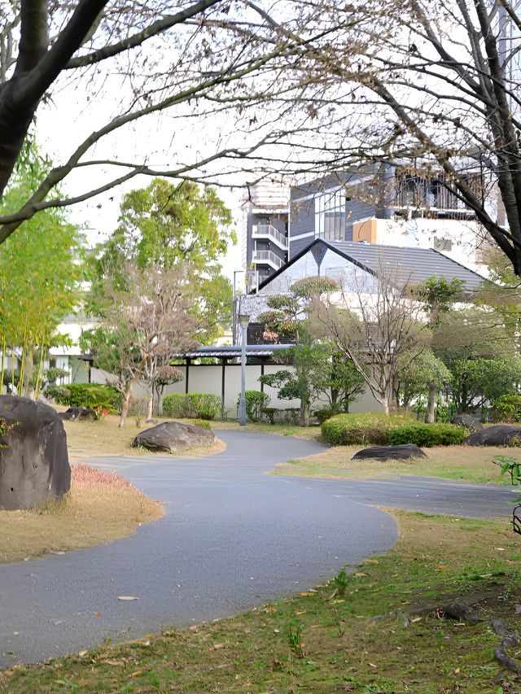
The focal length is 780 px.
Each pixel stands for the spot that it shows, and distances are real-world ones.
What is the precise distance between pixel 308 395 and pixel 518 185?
22.2 meters

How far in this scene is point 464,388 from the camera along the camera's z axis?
27.0m

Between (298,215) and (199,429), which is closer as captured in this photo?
(298,215)

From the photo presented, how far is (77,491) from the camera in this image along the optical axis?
10.2 metres

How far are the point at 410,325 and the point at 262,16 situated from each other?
56.7ft

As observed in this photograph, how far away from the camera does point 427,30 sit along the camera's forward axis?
6430 millimetres

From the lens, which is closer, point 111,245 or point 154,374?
point 154,374

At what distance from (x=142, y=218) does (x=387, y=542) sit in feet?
106

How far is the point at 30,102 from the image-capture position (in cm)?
436

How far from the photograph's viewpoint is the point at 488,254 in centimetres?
2244

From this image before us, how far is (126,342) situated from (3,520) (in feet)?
54.9

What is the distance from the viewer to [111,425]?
952 inches

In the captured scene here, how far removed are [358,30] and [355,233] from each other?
127 feet

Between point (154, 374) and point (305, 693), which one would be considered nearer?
point (305, 693)

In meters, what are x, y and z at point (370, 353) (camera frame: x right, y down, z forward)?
(3.31, 0.20, 23.28)

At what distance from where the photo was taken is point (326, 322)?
79.3ft

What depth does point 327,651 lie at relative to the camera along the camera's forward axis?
4.03 metres

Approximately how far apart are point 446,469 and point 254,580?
388 inches

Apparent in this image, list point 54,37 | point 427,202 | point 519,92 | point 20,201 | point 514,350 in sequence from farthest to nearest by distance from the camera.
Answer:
point 514,350 > point 20,201 > point 519,92 > point 427,202 > point 54,37

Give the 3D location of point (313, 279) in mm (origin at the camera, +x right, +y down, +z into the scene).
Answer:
(2193, -2823, 32375)

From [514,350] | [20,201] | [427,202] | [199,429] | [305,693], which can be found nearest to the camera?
[305,693]

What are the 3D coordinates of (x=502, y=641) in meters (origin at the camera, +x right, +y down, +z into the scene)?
(1.13, 1.37, 3.60)

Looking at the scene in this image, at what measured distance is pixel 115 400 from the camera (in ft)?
99.8
